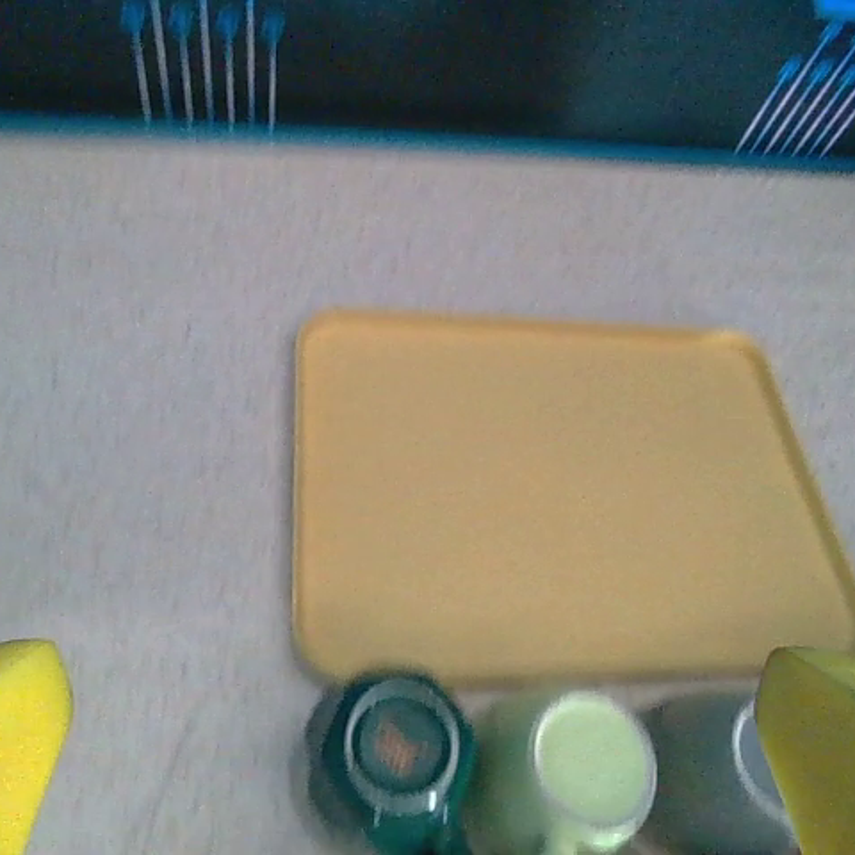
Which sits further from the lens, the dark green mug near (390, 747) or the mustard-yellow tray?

It would be the mustard-yellow tray.

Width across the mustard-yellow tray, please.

Close to 37.8 centimeters.

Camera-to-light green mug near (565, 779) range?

It's about 29.0 centimeters away.

